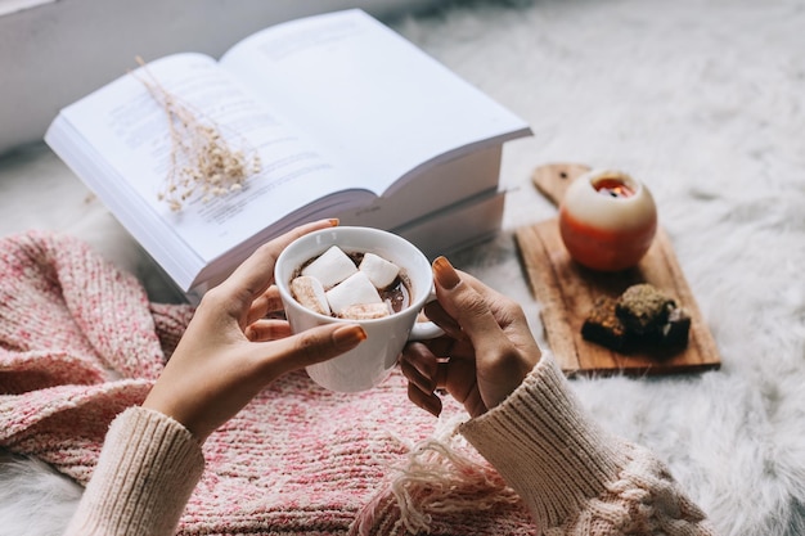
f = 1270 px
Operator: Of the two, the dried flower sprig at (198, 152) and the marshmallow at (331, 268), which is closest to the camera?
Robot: the marshmallow
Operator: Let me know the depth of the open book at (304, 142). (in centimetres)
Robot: 85.5 cm
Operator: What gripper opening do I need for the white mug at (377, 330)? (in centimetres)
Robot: 8.4 cm
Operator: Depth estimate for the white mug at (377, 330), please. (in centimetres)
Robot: 64.2 cm
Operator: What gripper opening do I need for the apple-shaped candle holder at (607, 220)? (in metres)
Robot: 0.070 m
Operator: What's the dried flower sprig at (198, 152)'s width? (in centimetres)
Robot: 5.7 cm
